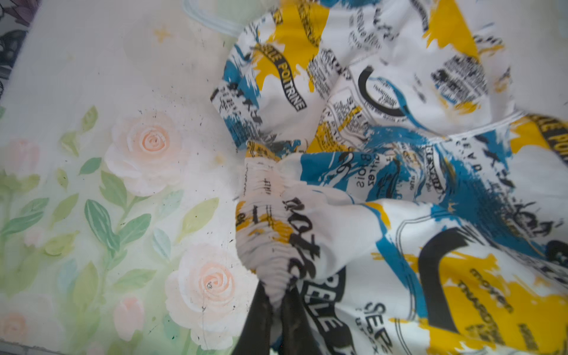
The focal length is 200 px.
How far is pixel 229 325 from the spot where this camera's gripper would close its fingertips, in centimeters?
19.4

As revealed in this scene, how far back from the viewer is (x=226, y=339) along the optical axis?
0.23 metres

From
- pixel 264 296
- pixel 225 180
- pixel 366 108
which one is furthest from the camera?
pixel 225 180

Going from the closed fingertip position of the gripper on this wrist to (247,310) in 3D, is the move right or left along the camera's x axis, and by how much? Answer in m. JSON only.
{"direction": "left", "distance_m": 0.035}

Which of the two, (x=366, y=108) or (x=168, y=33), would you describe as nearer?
(x=366, y=108)

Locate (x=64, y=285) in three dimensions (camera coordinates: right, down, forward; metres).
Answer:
(-0.242, 0.122, 0.226)

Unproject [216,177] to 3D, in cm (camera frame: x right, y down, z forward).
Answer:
(-7.5, 0.7, 25.1)

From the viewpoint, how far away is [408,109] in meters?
0.23

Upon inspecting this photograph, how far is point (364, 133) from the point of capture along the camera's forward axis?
0.22 m

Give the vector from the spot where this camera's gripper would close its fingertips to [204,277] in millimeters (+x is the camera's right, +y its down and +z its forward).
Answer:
(-86, 68, 145)

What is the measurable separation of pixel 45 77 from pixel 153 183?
0.18 meters

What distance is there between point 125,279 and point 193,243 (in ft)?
0.27

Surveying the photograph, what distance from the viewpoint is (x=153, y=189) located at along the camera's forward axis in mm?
243

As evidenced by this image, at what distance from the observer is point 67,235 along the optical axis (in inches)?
9.10

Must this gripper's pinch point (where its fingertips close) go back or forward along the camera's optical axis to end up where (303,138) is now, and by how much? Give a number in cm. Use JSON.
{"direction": "forward", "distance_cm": 12.9}

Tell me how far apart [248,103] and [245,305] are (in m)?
0.22

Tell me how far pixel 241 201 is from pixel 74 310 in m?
0.27

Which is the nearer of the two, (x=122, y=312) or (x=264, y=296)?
(x=264, y=296)

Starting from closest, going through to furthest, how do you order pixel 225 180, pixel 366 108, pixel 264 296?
pixel 264 296 < pixel 366 108 < pixel 225 180

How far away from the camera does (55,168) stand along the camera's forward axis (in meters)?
0.24

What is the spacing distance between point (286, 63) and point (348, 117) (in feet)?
0.31

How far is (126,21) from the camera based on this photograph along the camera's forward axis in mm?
260

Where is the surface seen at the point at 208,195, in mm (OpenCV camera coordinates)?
(-85, 29, 248)

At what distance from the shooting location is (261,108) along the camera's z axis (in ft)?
0.75

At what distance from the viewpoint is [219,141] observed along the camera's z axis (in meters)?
0.26

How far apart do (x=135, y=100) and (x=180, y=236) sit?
0.555ft

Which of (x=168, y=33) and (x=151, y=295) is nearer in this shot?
(x=151, y=295)
